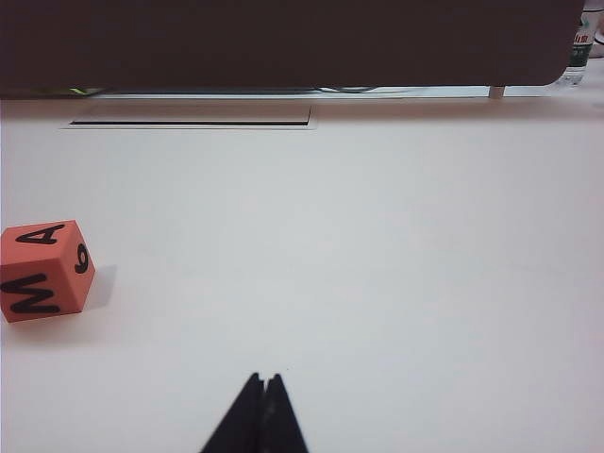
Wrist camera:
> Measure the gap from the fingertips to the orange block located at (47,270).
10.0 inches
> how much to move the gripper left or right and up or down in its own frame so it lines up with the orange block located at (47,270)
6.6 inches to the left / 3.7 inches down
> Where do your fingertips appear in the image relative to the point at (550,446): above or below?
above
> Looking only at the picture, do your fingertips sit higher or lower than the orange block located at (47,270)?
lower
